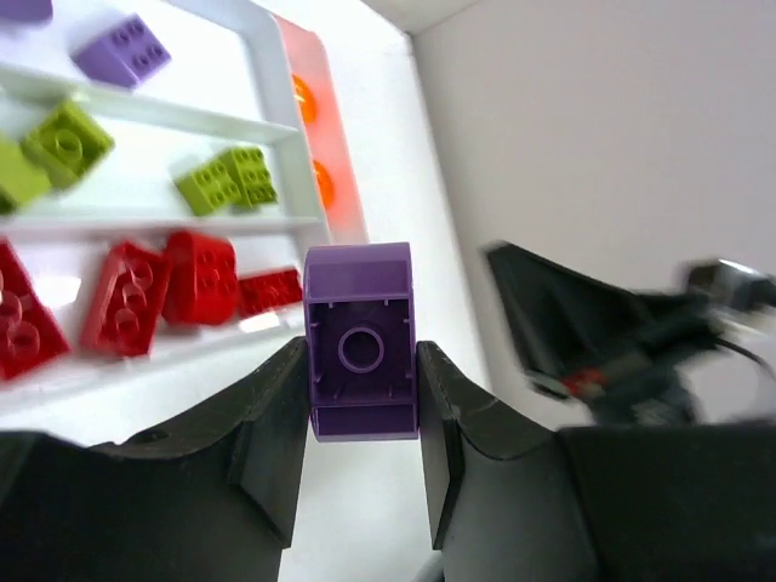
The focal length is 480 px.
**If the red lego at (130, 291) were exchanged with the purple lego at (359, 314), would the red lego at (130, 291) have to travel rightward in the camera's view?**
Yes

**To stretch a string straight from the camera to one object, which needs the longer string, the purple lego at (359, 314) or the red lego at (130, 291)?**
The red lego

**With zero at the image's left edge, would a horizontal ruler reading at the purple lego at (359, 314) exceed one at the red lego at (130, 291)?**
Yes

